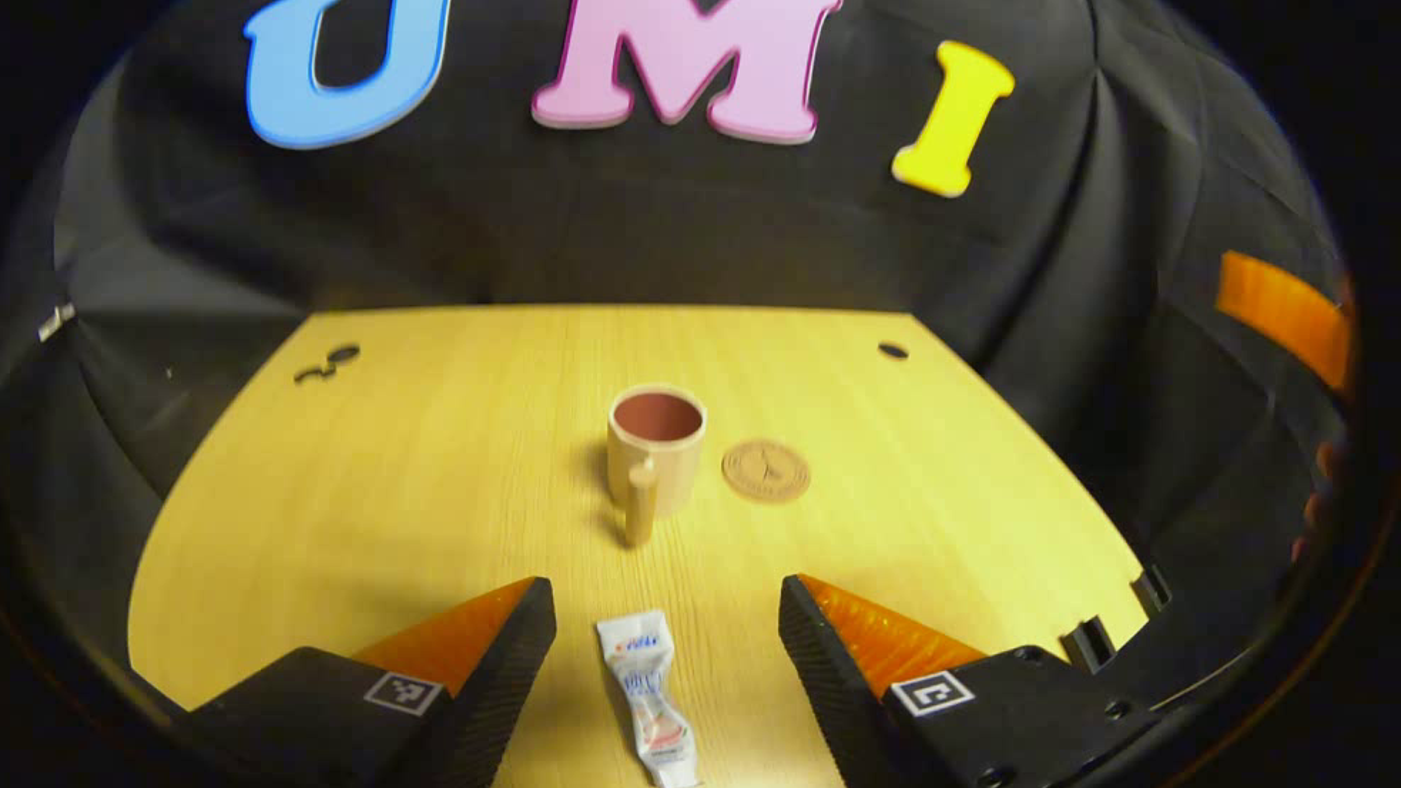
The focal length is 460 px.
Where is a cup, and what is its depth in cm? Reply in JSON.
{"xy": [654, 413], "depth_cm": 39.2}
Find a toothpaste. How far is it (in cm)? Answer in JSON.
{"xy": [636, 634], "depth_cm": 27.2}
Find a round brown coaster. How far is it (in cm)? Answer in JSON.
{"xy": [763, 468], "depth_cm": 44.9}
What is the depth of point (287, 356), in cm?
51.7
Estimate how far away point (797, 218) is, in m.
0.593
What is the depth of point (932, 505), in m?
0.423
